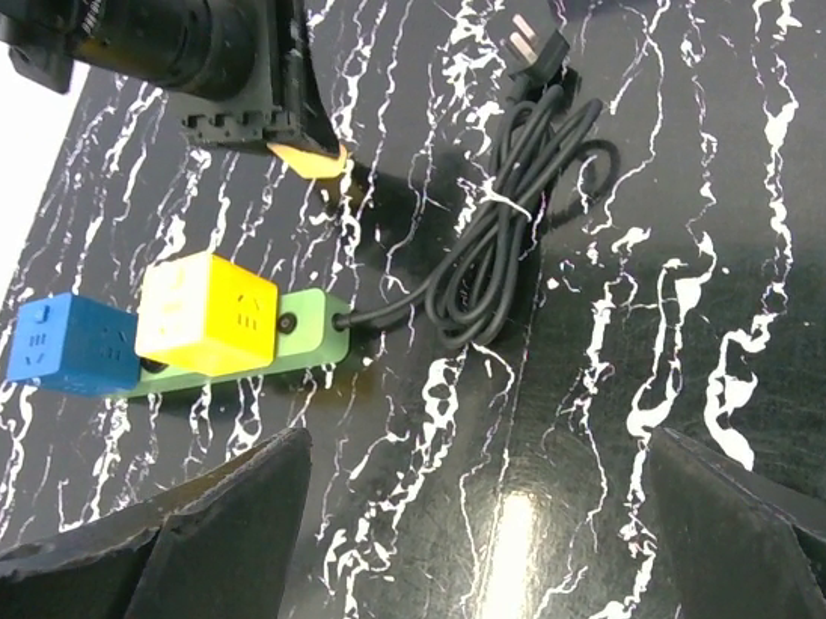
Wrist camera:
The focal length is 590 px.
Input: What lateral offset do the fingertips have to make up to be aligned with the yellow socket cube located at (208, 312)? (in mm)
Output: 162 mm to the left
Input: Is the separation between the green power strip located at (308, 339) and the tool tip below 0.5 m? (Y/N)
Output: Y
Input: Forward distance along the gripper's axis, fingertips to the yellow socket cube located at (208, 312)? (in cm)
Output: 17.1 cm
